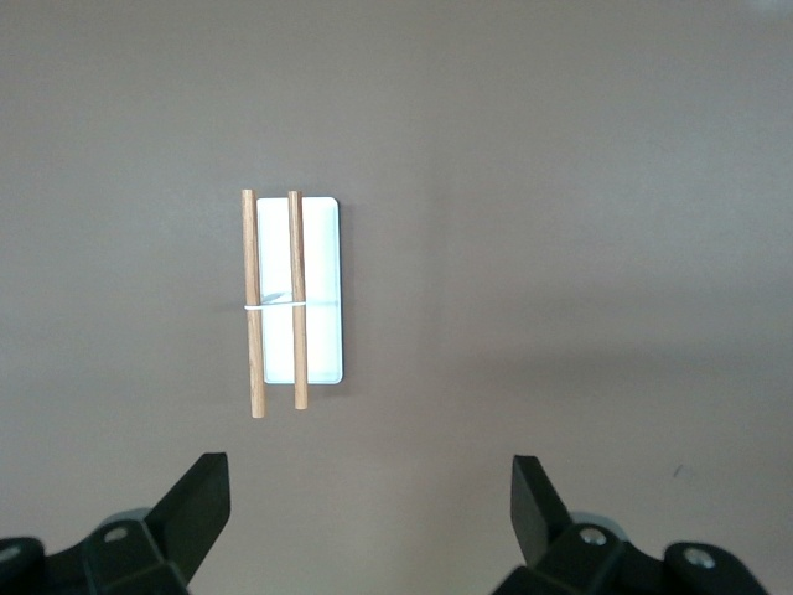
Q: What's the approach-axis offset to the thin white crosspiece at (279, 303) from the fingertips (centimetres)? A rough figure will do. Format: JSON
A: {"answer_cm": 37}
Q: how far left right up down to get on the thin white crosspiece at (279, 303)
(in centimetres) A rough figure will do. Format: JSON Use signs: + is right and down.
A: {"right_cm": -12, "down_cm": -3}
